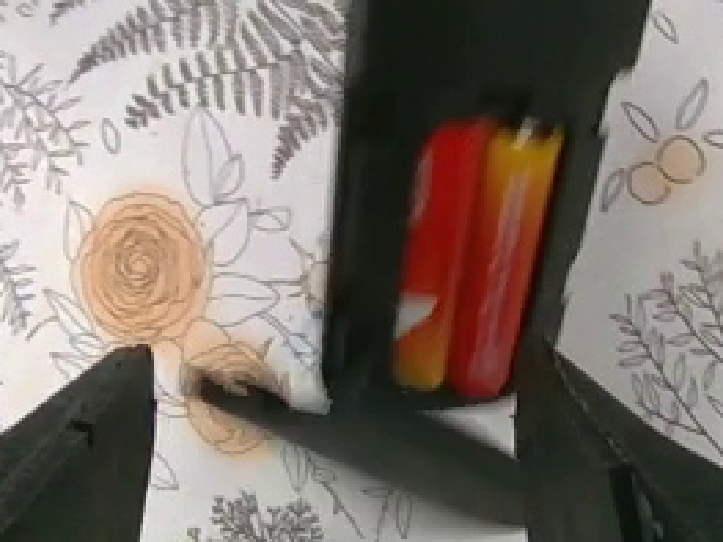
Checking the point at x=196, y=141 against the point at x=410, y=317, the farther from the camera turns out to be the point at x=196, y=141.
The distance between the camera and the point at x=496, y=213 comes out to 14.2 centimeters.
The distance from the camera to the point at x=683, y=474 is 9.9 centimeters.
